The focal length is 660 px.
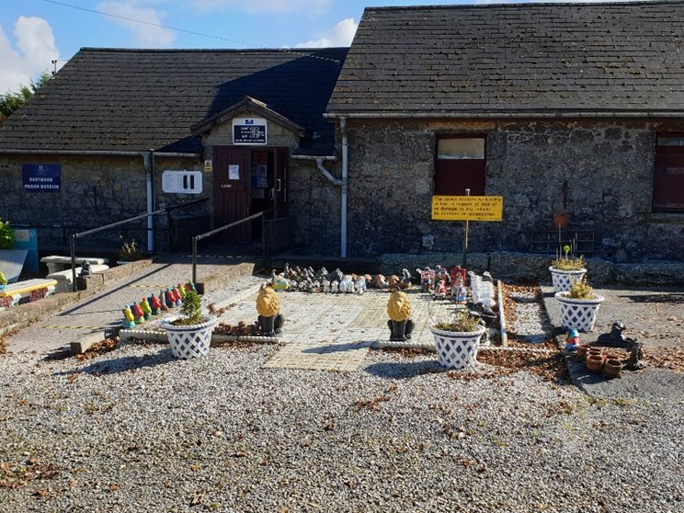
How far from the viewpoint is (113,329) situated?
8872 millimetres

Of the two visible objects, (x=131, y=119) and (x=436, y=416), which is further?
(x=131, y=119)

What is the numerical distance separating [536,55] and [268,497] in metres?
12.7

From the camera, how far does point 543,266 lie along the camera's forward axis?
1236 centimetres

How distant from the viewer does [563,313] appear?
835 centimetres

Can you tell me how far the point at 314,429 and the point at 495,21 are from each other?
13340 mm

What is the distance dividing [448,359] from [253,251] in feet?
26.6

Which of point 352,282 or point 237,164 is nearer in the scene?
point 352,282

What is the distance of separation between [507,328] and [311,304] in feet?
10.4

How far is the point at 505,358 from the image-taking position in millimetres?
7451

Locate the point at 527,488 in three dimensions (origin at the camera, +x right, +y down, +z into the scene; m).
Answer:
(1.25, 1.57, 4.45)

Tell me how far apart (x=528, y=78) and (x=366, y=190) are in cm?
413

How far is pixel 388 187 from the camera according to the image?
13.8 m

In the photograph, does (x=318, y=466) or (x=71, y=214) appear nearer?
(x=318, y=466)

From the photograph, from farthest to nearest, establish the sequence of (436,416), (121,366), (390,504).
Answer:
(121,366) → (436,416) → (390,504)

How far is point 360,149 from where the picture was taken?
13.8m

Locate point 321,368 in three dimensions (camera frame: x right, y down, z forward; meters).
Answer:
(-0.22, 1.19, 7.09)

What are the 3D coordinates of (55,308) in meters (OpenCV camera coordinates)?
(-4.21, 0.77, 9.98)

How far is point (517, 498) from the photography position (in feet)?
14.2

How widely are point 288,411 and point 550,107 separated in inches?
366

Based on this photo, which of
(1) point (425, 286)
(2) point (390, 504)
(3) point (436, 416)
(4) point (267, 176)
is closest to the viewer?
(2) point (390, 504)

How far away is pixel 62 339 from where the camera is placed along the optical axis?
8670 mm

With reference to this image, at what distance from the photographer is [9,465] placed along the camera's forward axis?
506cm
